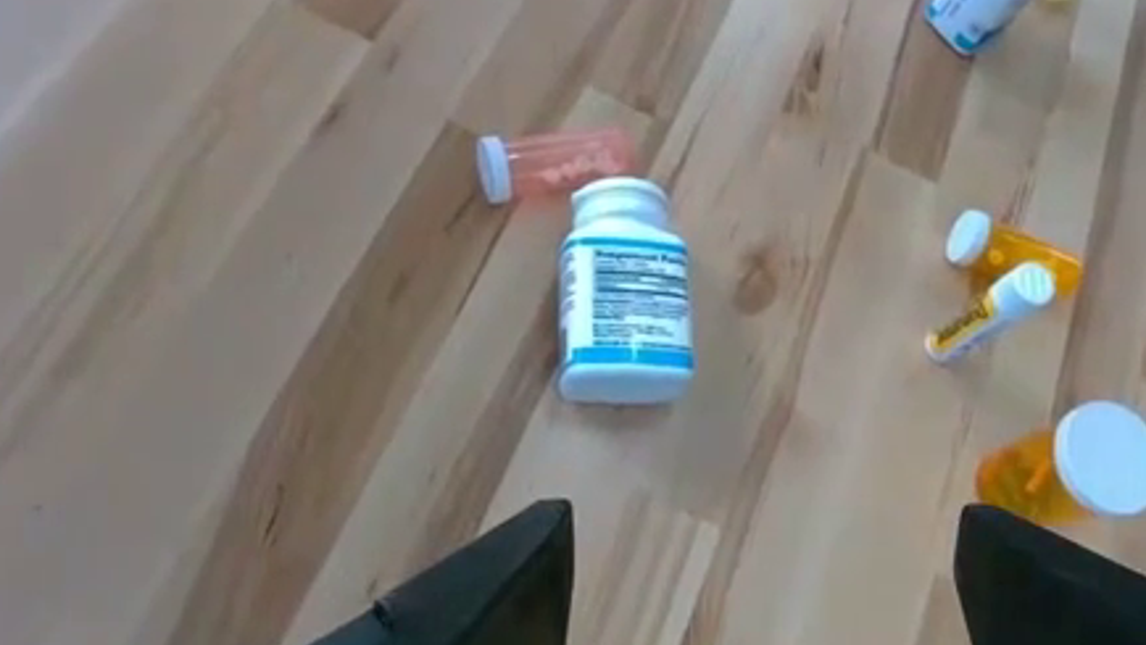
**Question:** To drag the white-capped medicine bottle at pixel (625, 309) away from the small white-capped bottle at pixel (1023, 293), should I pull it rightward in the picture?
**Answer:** No

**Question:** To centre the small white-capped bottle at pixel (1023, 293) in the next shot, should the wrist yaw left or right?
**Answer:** Right

